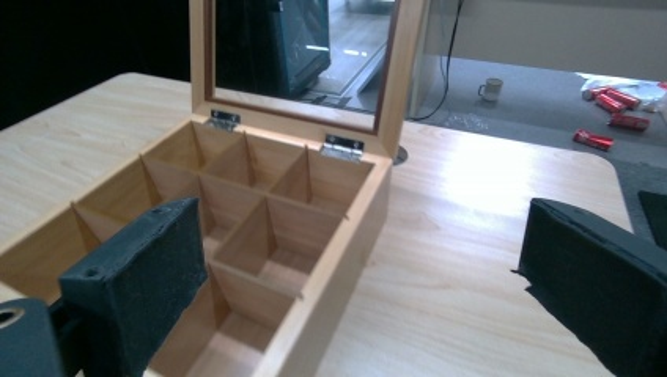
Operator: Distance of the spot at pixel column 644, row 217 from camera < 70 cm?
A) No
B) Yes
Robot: A
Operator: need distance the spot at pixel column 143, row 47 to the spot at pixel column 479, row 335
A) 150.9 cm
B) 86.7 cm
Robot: A
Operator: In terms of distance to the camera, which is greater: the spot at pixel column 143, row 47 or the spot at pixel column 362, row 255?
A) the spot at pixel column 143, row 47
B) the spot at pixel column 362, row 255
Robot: A
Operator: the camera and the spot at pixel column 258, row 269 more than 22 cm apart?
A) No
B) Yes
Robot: B
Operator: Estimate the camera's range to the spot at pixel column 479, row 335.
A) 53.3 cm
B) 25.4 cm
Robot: B
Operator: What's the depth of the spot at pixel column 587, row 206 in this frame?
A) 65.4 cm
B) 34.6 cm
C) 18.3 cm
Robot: B
